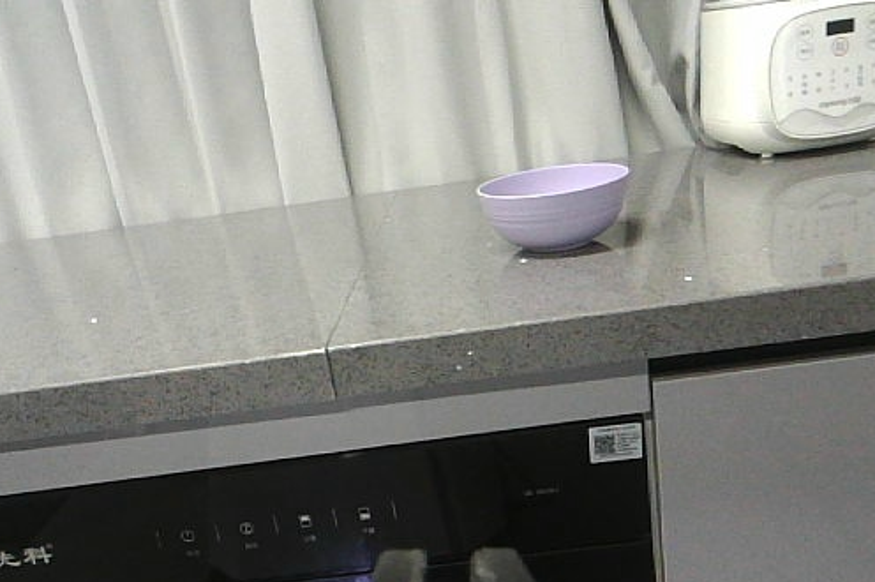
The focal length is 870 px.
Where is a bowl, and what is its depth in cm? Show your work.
Pixel: (547, 210)
Edges: (485, 216), (621, 201)
Size in the image = √((621 − 485)² + (216 − 201)²) = 137 px
Real size ≈ 11.5 cm
Depth = focal length × real size / size in the image = 870 × 11.5 / 137 = 73.0 cm
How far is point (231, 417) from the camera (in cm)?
64.6
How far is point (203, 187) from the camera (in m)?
1.221
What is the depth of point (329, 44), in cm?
114.4
